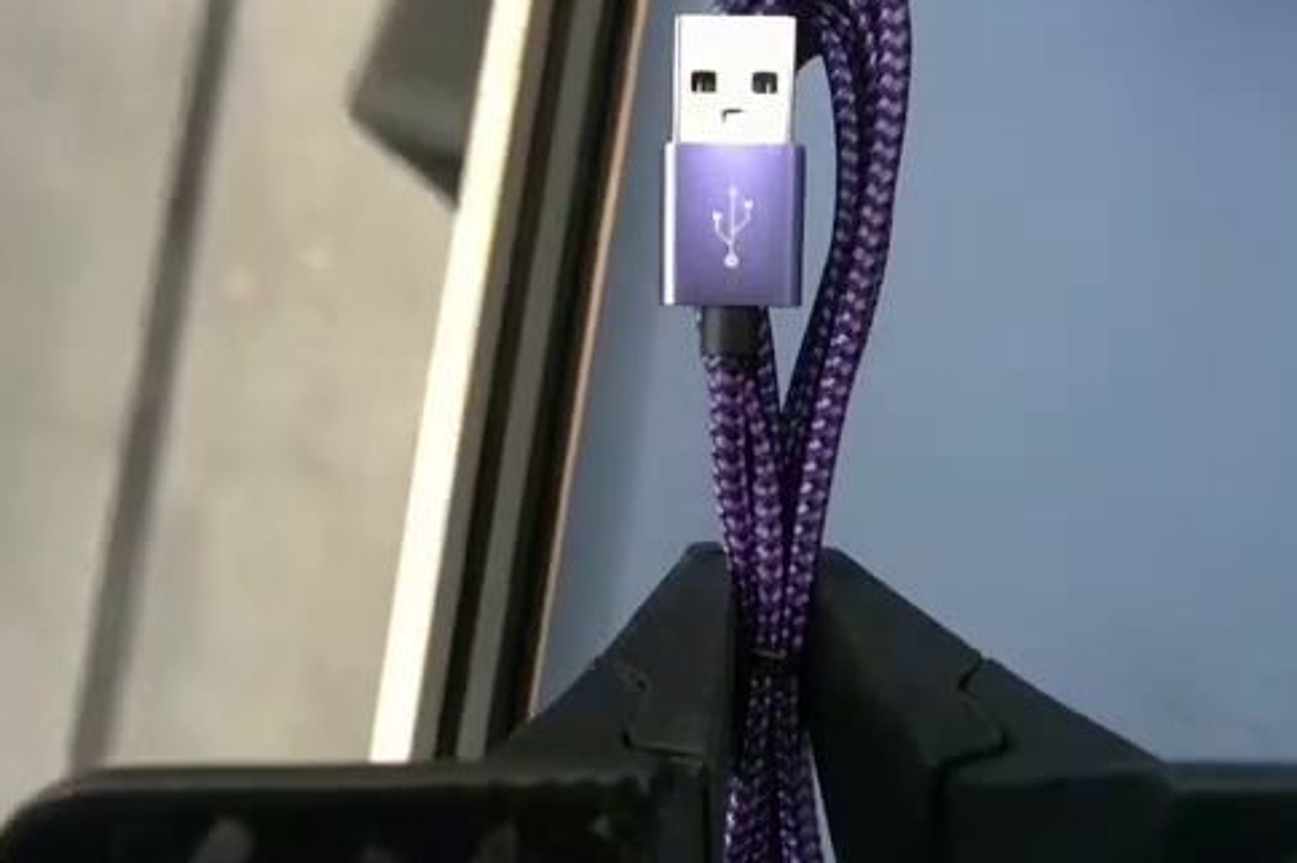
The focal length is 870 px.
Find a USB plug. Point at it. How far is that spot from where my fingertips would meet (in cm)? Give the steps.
Where the fingertips would meet: at (768, 584), depth ≈ 11.0 cm
USB plug: at (730, 156), depth ≈ 9.4 cm
Forward = object depth - fingertip depth = 9.4 - 11.0 = -1.6 cm
Right of the fingertips ≈ -0.6 cm
Down from the fingertips ≈ -4.9 cm
Distance = √(forward² + right² + down²) = √((-1.6)² + (-0.6)² + (-4.9)²) = 5.2 cm
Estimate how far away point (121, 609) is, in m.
1.39
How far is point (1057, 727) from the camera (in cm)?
6.2
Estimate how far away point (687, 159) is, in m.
0.10
